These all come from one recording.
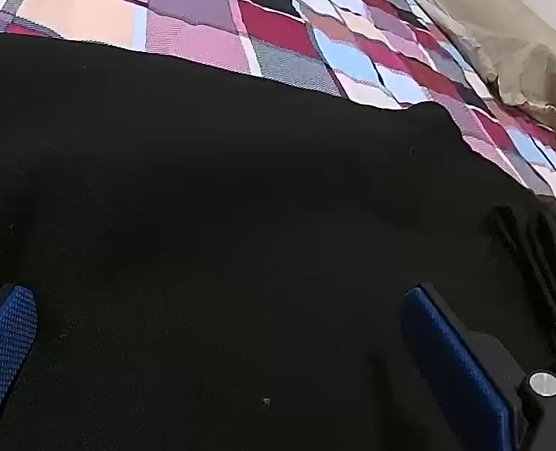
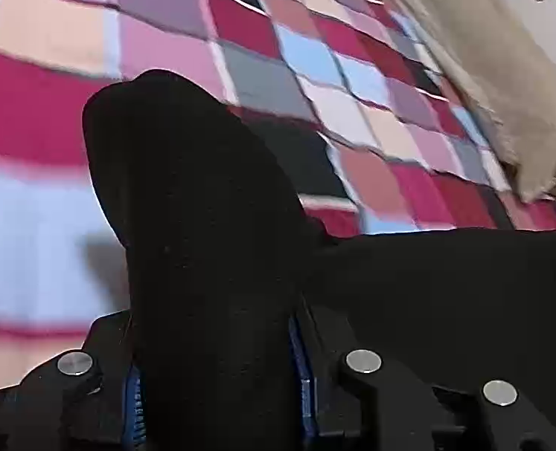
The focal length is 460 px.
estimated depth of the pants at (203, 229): 101 millimeters
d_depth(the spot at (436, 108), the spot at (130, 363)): 381 millimeters
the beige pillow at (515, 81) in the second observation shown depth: 491 millimeters
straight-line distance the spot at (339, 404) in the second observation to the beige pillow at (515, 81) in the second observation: 542 millimeters
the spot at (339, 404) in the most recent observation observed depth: 77 millimeters
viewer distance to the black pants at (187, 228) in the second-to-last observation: 137 millimeters
